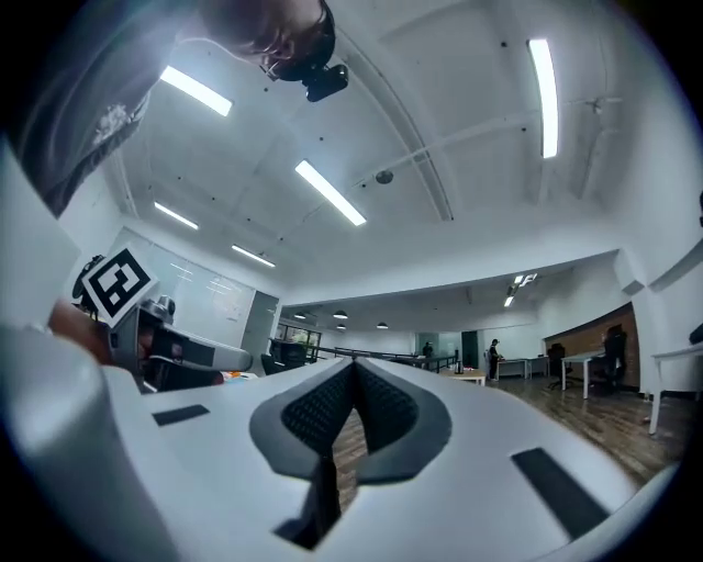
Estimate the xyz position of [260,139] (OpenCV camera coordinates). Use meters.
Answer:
(-1.609, -2.422, 2.210)

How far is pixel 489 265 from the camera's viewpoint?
7.285 ft

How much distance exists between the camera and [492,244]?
2272 mm

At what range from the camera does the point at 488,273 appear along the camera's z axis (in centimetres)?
219.3

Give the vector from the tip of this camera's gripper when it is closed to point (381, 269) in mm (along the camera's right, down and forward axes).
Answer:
(686, -209, 3583)

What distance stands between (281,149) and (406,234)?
119.84 inches

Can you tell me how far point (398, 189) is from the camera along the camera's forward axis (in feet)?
9.137

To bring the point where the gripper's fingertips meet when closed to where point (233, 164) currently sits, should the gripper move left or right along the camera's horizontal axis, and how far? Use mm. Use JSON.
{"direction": "left", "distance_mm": 2477}

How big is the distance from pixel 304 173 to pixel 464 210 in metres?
2.937

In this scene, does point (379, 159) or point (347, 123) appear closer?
point (347, 123)

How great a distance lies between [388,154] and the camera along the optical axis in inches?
88.59

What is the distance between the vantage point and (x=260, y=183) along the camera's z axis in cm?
312.3

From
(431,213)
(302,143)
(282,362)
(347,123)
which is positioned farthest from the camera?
(431,213)

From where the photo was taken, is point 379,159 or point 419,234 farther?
point 419,234

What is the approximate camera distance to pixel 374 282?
3694mm

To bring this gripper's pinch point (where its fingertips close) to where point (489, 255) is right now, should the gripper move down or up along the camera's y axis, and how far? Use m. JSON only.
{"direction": "up", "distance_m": 0.404}

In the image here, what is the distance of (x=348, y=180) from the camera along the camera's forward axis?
283.8cm

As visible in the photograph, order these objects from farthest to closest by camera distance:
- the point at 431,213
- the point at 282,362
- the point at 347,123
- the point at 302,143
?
1. the point at 431,213
2. the point at 302,143
3. the point at 347,123
4. the point at 282,362

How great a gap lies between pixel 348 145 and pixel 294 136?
3.018 feet

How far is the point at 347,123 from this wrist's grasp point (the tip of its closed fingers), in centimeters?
291.9

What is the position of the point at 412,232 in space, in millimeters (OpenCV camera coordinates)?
(1346, -981, 3471)

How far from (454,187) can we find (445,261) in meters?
1.316

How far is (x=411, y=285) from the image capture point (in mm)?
3070

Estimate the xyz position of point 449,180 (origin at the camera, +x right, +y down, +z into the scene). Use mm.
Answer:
(1588, -1554, 2226)

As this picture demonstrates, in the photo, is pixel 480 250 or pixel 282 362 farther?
pixel 480 250

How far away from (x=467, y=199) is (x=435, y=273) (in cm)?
155.0

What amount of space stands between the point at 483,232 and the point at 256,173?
4.607 meters
